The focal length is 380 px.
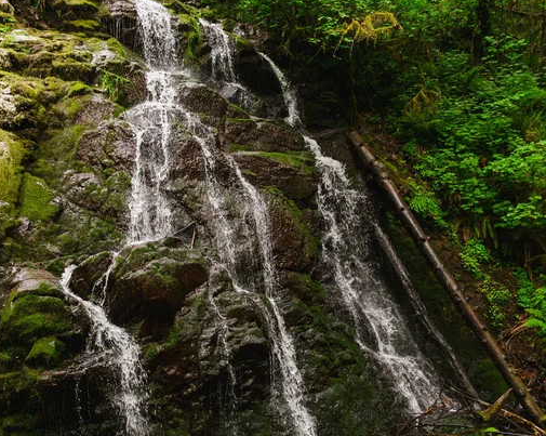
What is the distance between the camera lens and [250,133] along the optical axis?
7.81 metres

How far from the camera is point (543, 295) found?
6.26m

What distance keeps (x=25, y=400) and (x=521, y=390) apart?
6.16 m

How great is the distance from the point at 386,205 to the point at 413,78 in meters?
3.86

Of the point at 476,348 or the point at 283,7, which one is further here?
the point at 283,7

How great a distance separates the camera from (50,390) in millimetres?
4052

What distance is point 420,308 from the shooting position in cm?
699

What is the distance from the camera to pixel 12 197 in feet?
18.2

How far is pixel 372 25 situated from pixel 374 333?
606 centimetres

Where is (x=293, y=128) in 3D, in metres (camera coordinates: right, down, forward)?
(0.50, -2.13, 9.19)

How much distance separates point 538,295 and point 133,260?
253 inches

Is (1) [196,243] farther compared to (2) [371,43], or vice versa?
(2) [371,43]

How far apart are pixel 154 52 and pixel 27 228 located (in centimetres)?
593

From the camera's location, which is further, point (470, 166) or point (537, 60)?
point (537, 60)

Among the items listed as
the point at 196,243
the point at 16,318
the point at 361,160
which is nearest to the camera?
the point at 16,318

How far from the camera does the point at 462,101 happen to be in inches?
343

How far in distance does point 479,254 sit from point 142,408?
20.2 feet

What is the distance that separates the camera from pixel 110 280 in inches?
195

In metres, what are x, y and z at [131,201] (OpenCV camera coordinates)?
(-2.21, -0.25, 6.07)

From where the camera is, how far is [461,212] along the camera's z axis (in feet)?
24.8

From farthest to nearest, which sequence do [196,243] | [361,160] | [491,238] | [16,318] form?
[361,160] > [491,238] > [196,243] > [16,318]

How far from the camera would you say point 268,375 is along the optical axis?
503 cm

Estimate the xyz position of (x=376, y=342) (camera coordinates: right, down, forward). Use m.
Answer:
(1.78, 2.13, 6.48)
